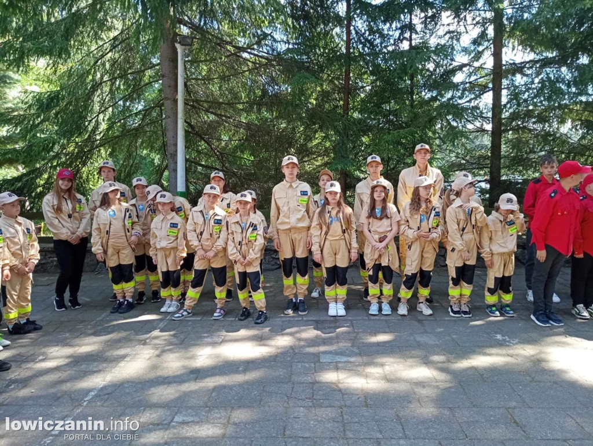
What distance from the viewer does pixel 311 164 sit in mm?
9383

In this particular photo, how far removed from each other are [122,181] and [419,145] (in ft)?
23.4

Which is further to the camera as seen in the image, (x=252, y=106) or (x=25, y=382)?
(x=252, y=106)

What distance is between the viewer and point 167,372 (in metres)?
4.10

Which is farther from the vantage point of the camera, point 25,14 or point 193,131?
point 193,131

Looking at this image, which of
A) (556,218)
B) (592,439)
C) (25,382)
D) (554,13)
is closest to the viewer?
(592,439)

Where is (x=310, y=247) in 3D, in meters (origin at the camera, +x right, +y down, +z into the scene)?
(0.21, 0.37, 5.92)

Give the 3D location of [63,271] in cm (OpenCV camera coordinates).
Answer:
(-364, 76, 627)

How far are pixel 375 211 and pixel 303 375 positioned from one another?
2.75 m

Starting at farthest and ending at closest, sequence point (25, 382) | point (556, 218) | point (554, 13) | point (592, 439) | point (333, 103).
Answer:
point (333, 103), point (554, 13), point (556, 218), point (25, 382), point (592, 439)

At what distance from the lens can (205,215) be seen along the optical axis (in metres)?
5.90

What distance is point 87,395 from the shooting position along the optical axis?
370 cm

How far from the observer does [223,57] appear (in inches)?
346

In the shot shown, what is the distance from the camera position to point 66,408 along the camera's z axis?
350 centimetres

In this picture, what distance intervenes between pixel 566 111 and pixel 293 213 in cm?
660

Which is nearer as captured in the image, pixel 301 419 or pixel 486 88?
pixel 301 419

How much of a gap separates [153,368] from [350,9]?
25.4 ft

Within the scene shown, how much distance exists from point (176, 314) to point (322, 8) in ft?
22.8

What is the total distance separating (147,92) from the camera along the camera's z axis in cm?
1020

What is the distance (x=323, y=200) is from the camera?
257 inches

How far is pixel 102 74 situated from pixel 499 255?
8.89m

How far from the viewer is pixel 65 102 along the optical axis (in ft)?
28.2

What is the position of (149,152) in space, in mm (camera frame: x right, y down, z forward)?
(-3707, -1777, 10078)
